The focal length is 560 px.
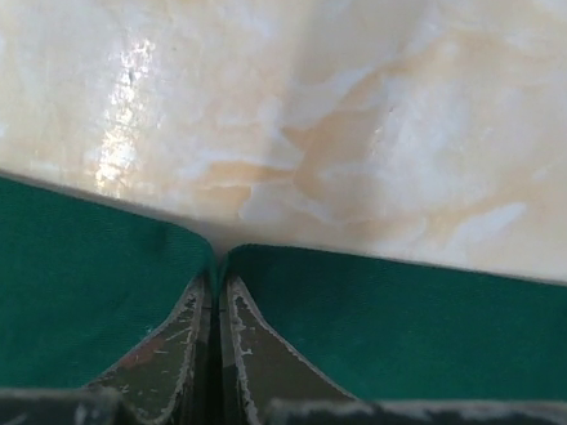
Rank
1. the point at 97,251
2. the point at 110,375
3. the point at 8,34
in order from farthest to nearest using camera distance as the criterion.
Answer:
the point at 97,251 → the point at 8,34 → the point at 110,375

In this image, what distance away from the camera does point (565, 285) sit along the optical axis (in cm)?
14.9

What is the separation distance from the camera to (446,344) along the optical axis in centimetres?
15.6

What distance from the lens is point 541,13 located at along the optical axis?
125mm

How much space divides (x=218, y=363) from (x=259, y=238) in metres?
0.042

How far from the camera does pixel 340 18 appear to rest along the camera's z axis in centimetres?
12.6

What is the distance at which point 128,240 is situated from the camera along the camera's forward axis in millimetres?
147

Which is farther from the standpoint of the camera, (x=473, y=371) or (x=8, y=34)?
(x=473, y=371)

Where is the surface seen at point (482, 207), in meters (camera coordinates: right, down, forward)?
(0.049, -0.001, 0.142)

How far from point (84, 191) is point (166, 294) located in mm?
36

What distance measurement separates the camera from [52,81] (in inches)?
5.20

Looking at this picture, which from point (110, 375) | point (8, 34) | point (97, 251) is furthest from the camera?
point (97, 251)

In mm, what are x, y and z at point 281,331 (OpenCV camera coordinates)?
(-1, 33, 156)

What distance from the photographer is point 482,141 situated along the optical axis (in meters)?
0.136

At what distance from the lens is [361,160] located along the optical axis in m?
0.138

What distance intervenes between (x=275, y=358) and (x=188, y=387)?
1.6 cm

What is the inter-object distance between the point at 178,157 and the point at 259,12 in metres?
0.040

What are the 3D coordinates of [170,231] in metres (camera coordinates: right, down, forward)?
(-0.030, 0.005, 0.146)

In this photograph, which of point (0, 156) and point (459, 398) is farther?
point (459, 398)

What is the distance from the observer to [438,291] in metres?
0.150

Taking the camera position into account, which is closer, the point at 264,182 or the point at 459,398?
the point at 264,182

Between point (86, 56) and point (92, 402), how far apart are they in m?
0.114

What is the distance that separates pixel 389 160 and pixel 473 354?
61 millimetres
